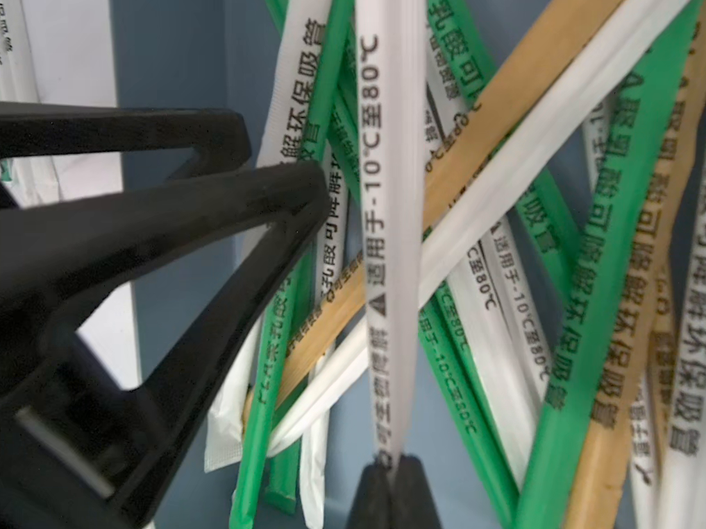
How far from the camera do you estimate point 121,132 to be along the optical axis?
0.120 meters

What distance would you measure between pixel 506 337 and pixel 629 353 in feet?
0.096

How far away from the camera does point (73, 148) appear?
0.384ft

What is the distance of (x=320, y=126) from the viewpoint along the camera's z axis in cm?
12.8

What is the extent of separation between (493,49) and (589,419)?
0.092 meters

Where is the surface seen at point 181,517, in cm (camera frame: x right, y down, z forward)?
(-6.3, 8.8, 18.4)

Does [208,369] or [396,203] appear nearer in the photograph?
[396,203]

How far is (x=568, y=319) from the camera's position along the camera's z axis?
0.110m

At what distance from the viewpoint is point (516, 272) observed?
0.388 feet

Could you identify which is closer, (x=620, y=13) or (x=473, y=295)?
(x=620, y=13)

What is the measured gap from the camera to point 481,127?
0.108 metres

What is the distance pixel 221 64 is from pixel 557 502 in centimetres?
16.6

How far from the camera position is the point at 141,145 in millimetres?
125

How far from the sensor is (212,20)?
161 millimetres

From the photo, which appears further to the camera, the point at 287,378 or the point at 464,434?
the point at 287,378

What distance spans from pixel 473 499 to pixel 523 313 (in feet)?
0.228

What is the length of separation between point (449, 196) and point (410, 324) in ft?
0.131

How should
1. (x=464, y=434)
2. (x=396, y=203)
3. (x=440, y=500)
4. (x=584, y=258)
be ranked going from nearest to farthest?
1. (x=396, y=203)
2. (x=584, y=258)
3. (x=464, y=434)
4. (x=440, y=500)

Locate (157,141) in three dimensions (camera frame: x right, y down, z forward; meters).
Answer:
(-0.051, -0.031, 0.127)

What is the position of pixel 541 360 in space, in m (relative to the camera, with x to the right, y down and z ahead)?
(0.050, 0.023, 0.120)

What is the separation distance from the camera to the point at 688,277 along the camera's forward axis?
0.104 m

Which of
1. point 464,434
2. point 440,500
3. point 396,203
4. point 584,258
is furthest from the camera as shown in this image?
point 440,500
